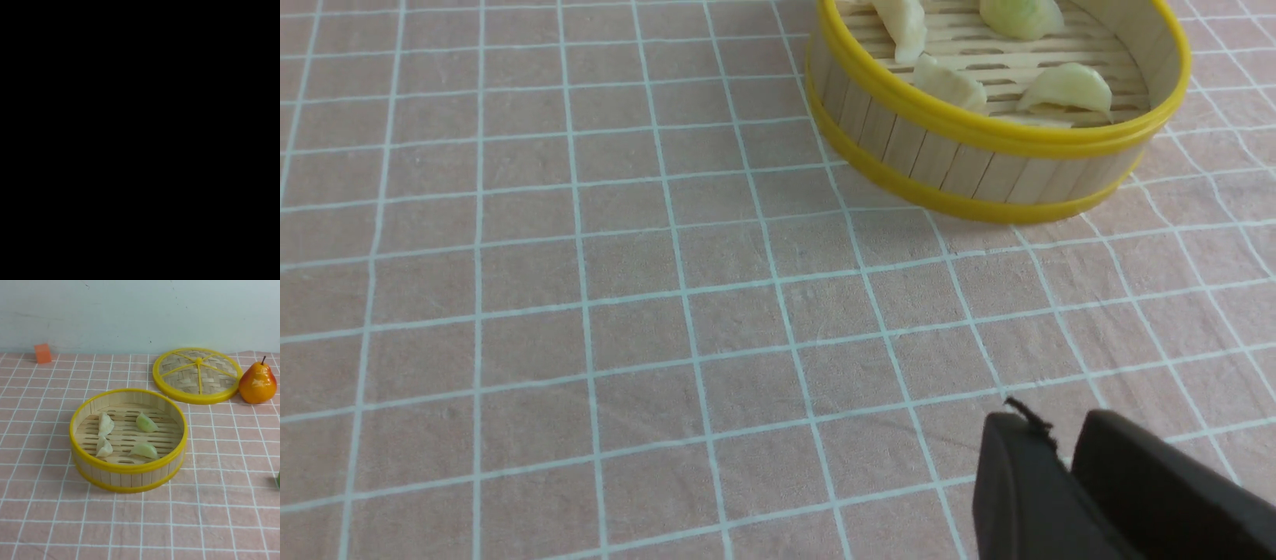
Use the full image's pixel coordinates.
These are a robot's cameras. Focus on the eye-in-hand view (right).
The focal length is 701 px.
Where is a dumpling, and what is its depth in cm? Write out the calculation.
Position in the image: (1067, 83)
Edges: (1064, 106), (1067, 63)
Size in pixels = √((1067 − 1064)² + (106 − 63)²) = 43 px
Physical size ≈ 2.7 cm
Depth = focal length × physical size / size in pixels = 701 × 2.7 / 43 = 44.0 cm
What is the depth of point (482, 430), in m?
0.31
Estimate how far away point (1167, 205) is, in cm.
45.3
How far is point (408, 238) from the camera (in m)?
0.36
